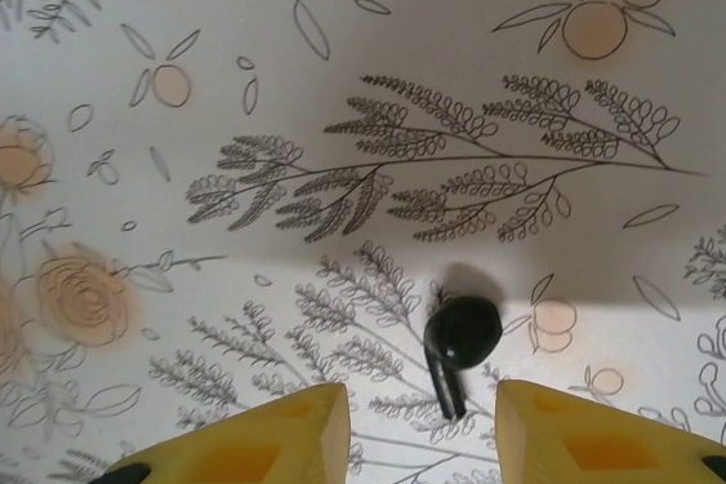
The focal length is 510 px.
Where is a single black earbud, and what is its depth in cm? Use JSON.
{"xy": [462, 336], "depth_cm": 10.7}
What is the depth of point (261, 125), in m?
0.110
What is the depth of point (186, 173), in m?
0.117
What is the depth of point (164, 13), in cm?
10.7
